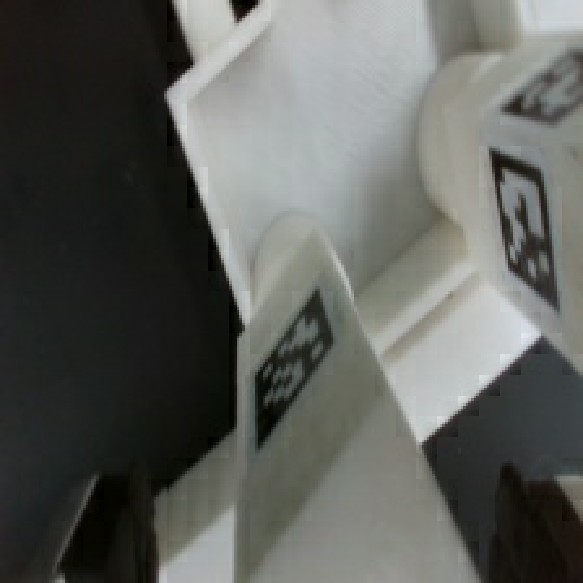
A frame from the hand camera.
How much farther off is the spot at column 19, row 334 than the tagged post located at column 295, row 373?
About 5.9 centimeters.

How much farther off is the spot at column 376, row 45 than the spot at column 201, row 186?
About 2.6 centimeters.

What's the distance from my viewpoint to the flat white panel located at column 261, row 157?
About 14.8 centimeters.

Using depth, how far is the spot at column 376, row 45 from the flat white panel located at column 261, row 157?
About 4.6 centimeters.

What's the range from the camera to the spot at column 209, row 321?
About 15.6 centimeters.

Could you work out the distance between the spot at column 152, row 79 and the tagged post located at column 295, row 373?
About 8.6 centimeters.

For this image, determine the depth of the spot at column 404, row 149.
About 15.4 centimeters.

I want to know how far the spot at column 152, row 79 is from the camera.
About 14.0 centimeters.

